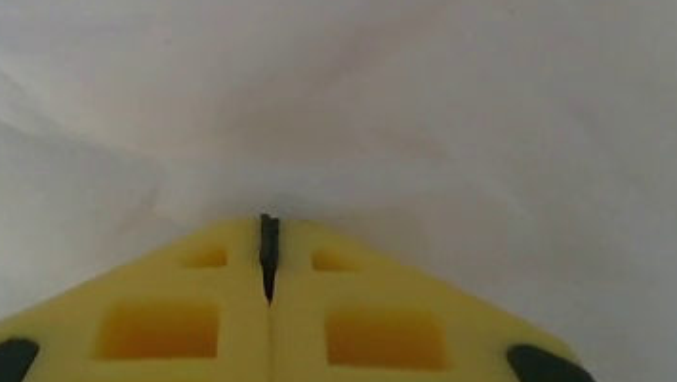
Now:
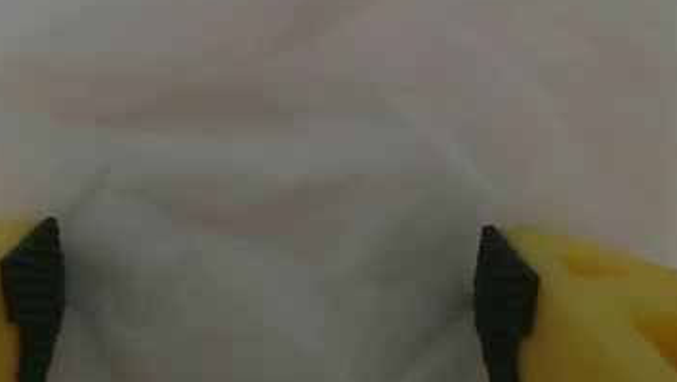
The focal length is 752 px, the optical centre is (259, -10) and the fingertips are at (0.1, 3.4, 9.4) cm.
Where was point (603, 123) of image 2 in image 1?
[641, 160]
